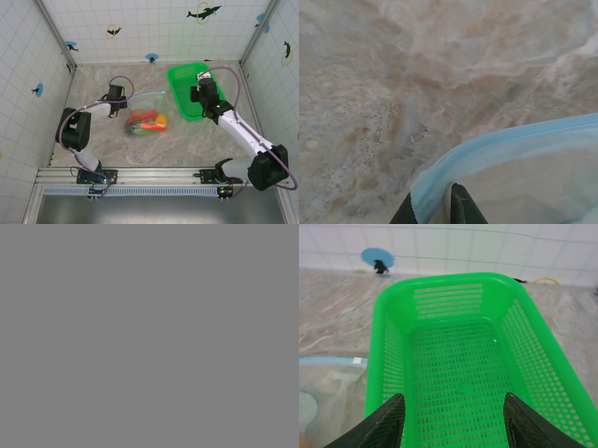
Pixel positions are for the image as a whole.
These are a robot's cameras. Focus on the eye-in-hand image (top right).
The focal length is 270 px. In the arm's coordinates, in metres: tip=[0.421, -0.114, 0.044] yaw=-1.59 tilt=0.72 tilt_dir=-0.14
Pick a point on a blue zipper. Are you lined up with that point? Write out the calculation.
Blue zipper: pixel (525, 141)
Where the gripper would land if it went straight down: (431, 193)
Offset right in the image: about 0.051 m
Offset up in the image: about 0.025 m
Image right, in the arm's axes = (cos(yaw), sin(yaw)) = (cos(-1.59), sin(-1.59)) = (-0.019, -1.000)
Image up, in the arm's axes = (-sin(yaw), cos(yaw)) = (1.000, -0.019)
Move = offset right * image right + offset up * image up = 0.051 * (-0.019, -1.000) + 0.025 * (1.000, -0.019) = (0.024, -0.051) m
Goal = tip + move = (0.421, -0.114) + (0.024, -0.051) = (0.445, -0.165) m
Length of the move = sqrt(0.024^2 + (-0.051)^2) = 0.056 m
Lined up (within 0.02 m)? 0.056 >= 0.02, so no
